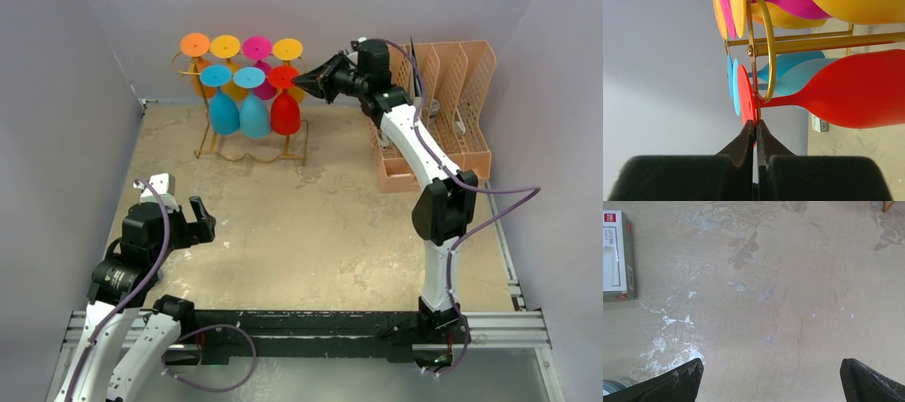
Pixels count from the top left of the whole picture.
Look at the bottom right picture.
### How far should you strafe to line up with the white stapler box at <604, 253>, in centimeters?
22.1 cm left

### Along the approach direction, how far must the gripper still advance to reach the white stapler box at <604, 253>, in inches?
Approx. 6.8 in

